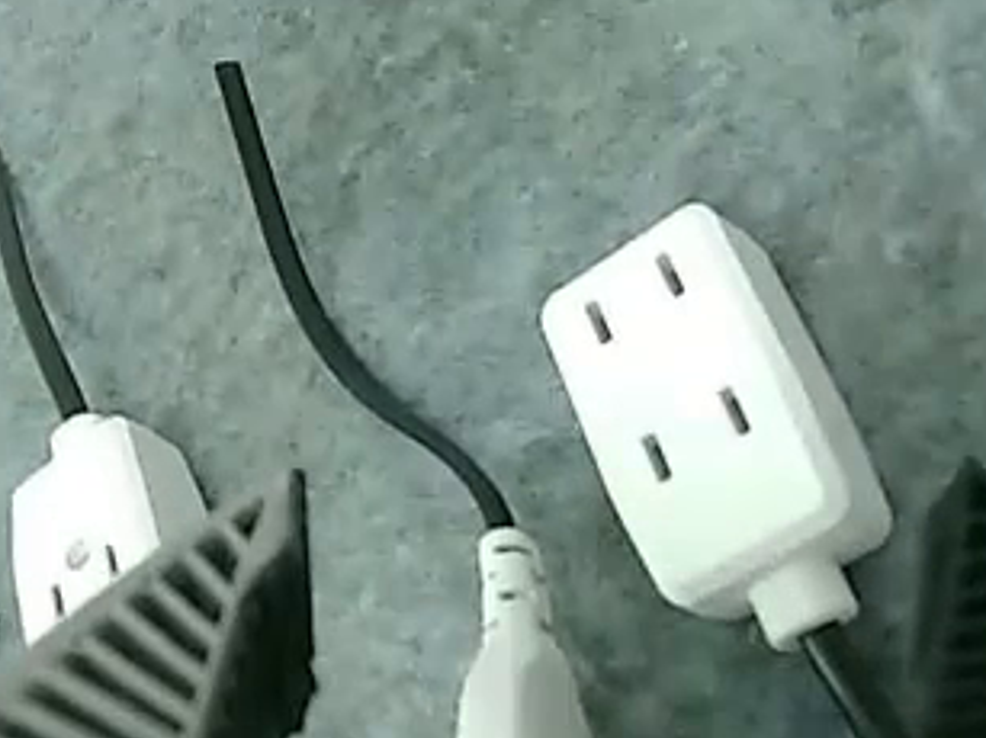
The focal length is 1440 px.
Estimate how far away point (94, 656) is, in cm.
9.4
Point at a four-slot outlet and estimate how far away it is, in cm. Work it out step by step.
Position in the image: (708, 405)
Endpoints: (624, 244), (816, 629)
Size in the image = √((816 - 624)² + (629 - 244)²) = 430 px
True size ≈ 5.6 cm
Depth = focal length × true size / size in the image = 1440 × 5.6 / 430 = 18.8 cm
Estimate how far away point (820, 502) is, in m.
0.171
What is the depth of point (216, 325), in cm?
27.5
